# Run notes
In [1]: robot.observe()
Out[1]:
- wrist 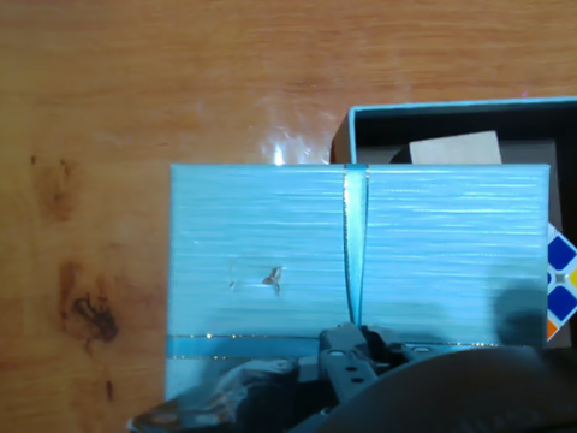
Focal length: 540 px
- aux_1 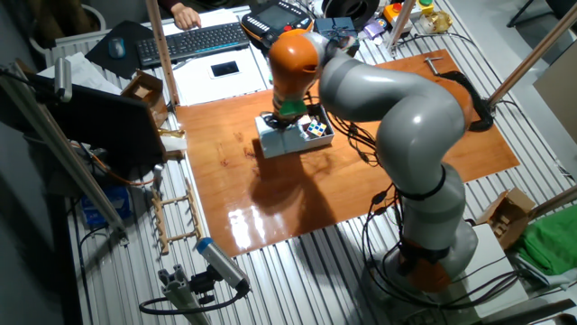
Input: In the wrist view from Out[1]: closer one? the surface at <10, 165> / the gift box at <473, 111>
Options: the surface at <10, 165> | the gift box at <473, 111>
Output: the gift box at <473, 111>
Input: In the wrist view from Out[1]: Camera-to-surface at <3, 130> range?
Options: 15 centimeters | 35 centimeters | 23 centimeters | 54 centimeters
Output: 35 centimeters
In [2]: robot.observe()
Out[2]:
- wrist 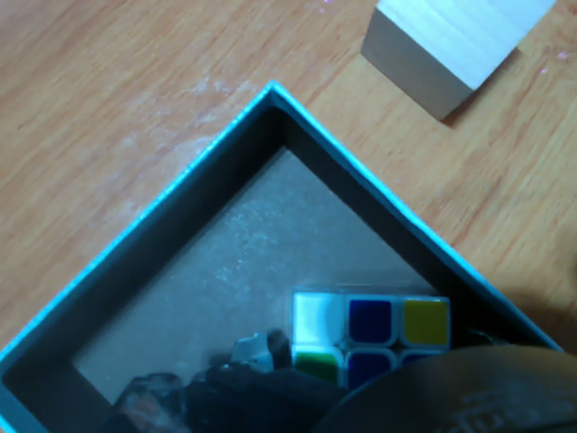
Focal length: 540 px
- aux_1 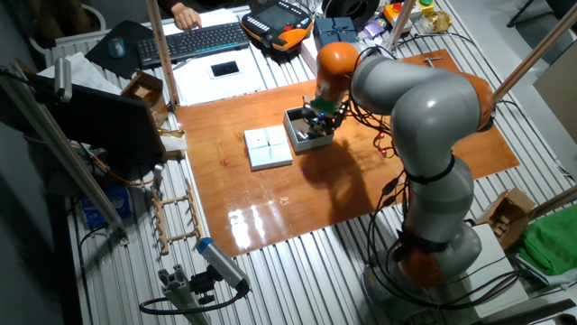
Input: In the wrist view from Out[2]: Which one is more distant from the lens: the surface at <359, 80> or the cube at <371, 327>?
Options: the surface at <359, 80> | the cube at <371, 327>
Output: the surface at <359, 80>
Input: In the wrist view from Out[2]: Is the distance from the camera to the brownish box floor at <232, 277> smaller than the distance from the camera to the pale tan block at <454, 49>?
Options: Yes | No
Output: No
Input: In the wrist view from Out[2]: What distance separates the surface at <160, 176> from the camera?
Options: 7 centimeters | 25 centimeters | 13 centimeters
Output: 25 centimeters
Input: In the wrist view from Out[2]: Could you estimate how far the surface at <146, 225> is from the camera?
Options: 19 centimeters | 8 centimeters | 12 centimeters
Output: 19 centimeters
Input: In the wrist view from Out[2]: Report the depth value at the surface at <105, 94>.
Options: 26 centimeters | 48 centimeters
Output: 26 centimeters
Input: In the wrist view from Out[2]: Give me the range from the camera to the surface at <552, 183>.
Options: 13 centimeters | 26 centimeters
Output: 26 centimeters
